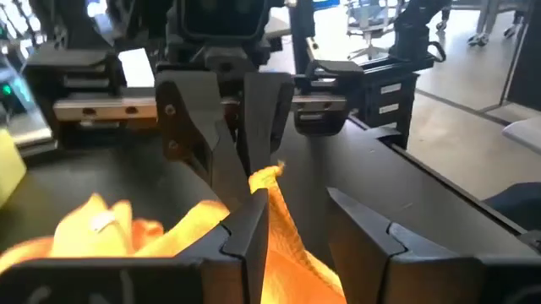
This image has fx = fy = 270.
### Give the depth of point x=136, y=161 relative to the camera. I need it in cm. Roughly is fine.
Approximately 38cm.

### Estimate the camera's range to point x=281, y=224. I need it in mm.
The camera is 113mm from point x=281, y=224.

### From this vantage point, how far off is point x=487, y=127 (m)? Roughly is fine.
The camera is 1.67m from point x=487, y=127.

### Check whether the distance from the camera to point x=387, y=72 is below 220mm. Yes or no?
no

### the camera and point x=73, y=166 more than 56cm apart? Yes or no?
no

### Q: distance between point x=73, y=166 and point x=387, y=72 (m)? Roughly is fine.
Around 0.56m, point to point.

